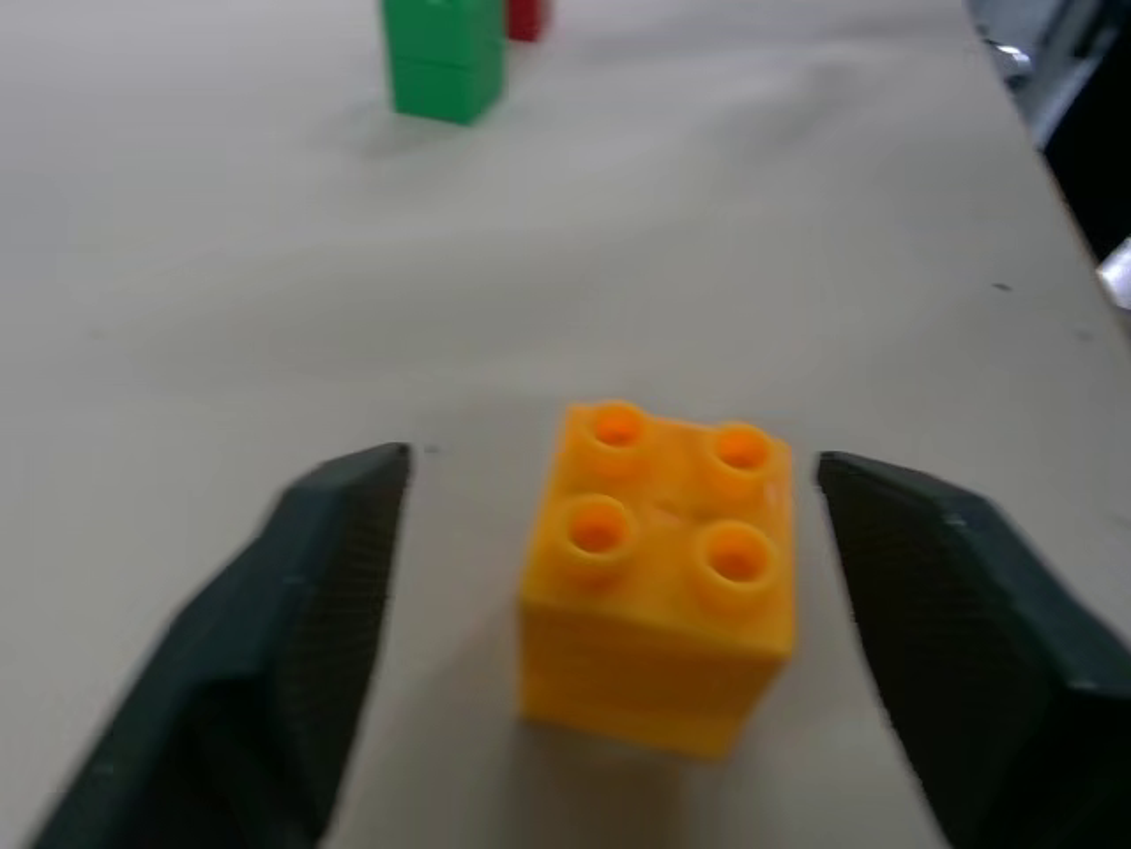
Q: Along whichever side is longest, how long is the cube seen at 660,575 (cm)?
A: 4.8 centimetres
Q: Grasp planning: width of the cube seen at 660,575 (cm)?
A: 3.3 centimetres
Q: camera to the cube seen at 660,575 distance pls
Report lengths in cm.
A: 8.7 centimetres
